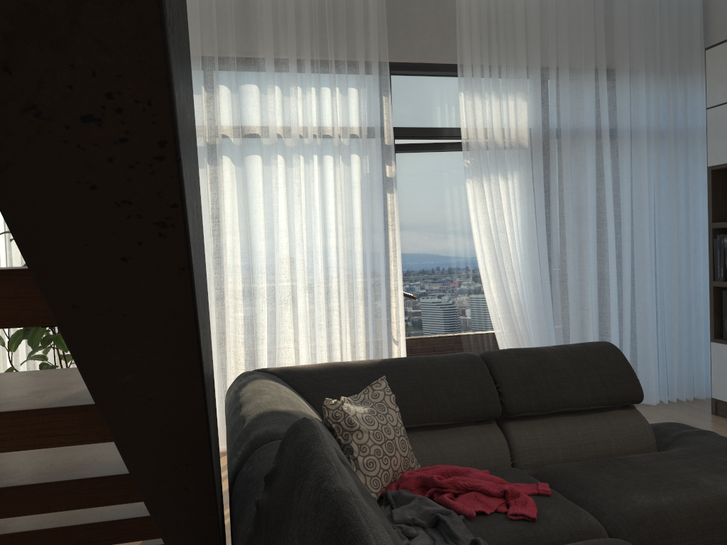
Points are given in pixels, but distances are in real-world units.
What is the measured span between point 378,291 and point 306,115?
1209 millimetres

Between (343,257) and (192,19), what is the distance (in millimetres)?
1694

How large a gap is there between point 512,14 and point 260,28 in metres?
1.70

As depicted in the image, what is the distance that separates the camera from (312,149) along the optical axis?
399 centimetres

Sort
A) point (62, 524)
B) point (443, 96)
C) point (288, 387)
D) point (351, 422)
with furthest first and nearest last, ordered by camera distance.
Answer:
point (443, 96) → point (288, 387) → point (351, 422) → point (62, 524)

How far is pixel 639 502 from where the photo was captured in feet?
6.33

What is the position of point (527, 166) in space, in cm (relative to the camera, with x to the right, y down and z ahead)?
(111, -72, 427)

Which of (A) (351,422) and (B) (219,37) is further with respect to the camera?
(B) (219,37)

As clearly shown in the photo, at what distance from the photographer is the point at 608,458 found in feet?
7.84

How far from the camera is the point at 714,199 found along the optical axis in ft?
14.0

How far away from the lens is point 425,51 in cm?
430

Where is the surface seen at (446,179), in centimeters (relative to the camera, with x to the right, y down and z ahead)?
(61, -68, 463)

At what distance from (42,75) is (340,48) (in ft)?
13.0

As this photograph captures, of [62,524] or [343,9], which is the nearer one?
[62,524]

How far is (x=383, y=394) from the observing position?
2.32m

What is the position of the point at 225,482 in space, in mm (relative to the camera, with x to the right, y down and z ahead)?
(-743, 1129, 3388)

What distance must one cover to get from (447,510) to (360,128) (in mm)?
2749

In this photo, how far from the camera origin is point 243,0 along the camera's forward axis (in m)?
4.00

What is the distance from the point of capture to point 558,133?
14.5 ft

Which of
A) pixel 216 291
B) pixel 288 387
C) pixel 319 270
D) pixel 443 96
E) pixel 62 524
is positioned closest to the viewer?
pixel 62 524

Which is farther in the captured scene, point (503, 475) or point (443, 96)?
point (443, 96)

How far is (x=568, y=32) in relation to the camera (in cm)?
442

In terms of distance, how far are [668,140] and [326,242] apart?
260 centimetres
